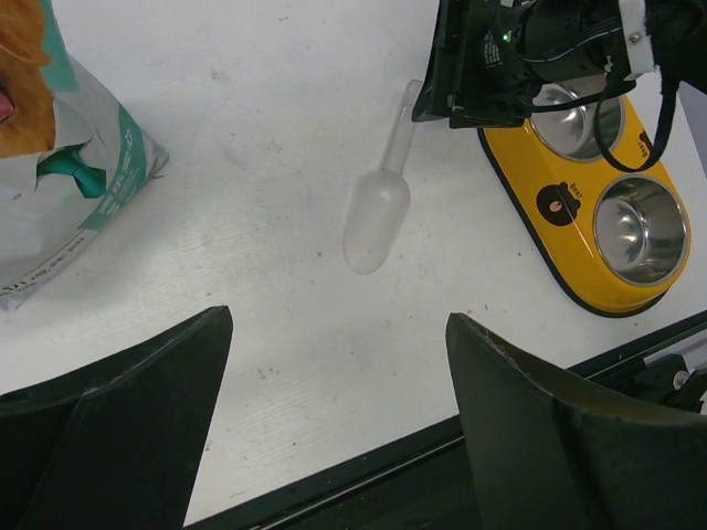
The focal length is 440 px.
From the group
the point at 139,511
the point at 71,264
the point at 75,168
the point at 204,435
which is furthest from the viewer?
the point at 71,264

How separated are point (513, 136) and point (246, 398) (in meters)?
0.423

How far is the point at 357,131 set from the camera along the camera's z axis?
500mm

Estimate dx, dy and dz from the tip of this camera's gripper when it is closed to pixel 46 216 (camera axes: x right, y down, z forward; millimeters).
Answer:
(-192, -52, 129)

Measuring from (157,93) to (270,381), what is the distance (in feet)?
1.068

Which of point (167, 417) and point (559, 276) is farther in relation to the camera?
point (559, 276)

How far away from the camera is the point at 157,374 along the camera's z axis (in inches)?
3.77

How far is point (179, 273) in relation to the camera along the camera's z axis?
17.48 inches

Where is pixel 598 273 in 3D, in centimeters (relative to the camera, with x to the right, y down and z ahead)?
(29.2, 0.4, 51.0)

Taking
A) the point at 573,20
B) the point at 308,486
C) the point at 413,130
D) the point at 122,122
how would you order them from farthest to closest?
the point at 413,130 → the point at 308,486 → the point at 122,122 → the point at 573,20

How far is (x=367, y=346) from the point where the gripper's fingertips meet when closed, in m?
0.340

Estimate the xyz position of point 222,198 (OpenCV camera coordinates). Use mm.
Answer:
(-136, -76, 460)

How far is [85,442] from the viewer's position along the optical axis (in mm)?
71

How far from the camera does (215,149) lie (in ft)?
1.518

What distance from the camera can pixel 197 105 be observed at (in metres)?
0.462

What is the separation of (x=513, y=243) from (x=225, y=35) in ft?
1.347

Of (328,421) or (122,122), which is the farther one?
(328,421)

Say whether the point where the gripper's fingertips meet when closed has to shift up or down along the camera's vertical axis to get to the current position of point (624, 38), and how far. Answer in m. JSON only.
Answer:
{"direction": "up", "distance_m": 0.136}

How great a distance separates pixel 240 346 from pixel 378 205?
217 millimetres

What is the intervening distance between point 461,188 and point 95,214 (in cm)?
38.6

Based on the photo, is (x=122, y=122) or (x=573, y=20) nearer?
(x=573, y=20)

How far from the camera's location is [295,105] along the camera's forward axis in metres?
0.486

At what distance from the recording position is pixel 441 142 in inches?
20.61

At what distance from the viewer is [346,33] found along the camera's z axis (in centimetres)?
50.8

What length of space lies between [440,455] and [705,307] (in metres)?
0.433

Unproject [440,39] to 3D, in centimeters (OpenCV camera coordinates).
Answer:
(7.2, -18.7, 35.0)

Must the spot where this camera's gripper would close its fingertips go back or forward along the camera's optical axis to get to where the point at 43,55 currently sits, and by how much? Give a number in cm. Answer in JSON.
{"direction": "forward", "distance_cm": 6.1}
